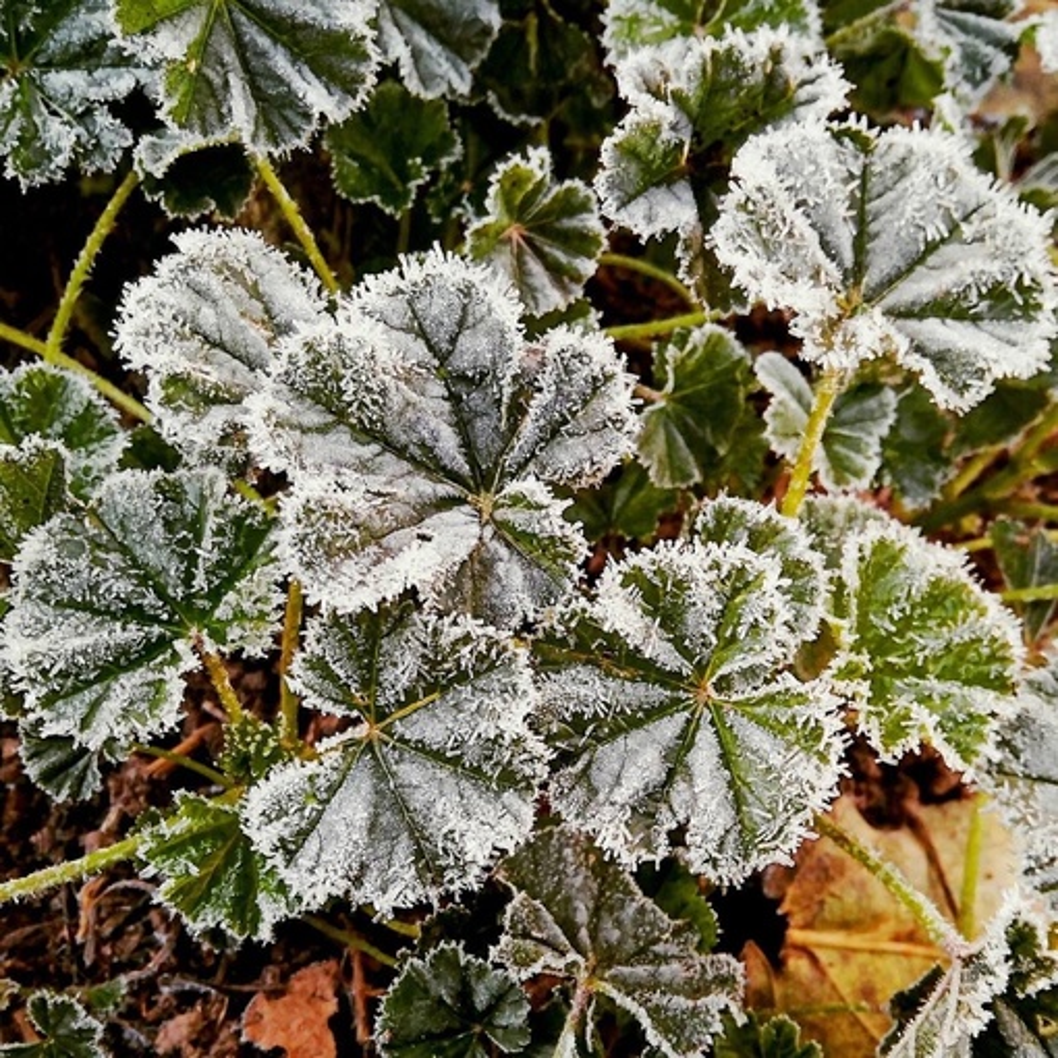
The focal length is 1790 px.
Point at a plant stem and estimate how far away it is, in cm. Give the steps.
Pixel: (285, 664)
Edge pixels: (287, 745), (293, 579)
Apparent span = sqrt((293 - 287)^2 + (745 - 579)^2) = 166 px
Actual span ≈ 2.8 cm
Distance = focal length * actual span / apparent span = 1790 * 2.8 / 166 = 30.2 cm
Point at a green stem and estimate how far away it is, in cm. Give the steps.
Pixel: (812, 440)
Edge pixels: (789, 517), (834, 368)
Apparent span = sqrt((834 - 789)^2 + (517 - 368)^2) = 156 px
Actual span ≈ 2.6 cm
Distance = focal length * actual span / apparent span = 1790 * 2.6 / 156 = 29.8 cm
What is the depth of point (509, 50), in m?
0.36
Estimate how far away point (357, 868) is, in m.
0.27
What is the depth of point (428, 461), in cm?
27.5
